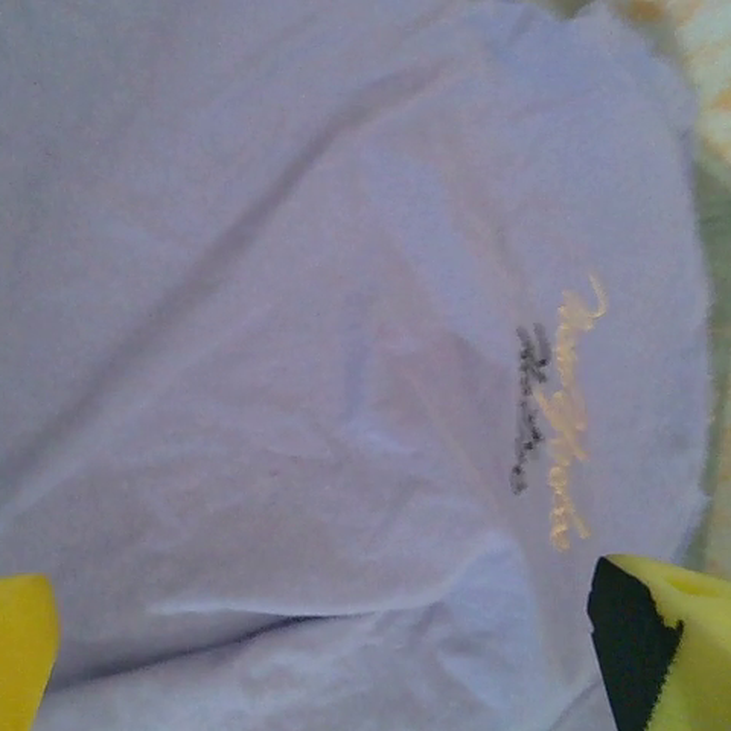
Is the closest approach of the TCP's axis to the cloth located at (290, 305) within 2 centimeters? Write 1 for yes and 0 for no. 0
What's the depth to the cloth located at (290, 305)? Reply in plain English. The depth of the cloth located at (290, 305) is 29.5 centimeters.
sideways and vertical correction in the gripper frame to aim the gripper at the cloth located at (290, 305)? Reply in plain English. Aligning the claw with the cloth located at (290, 305) in gripper coordinates takes 1.5 centimeters to the left and 2.9 centimeters down.
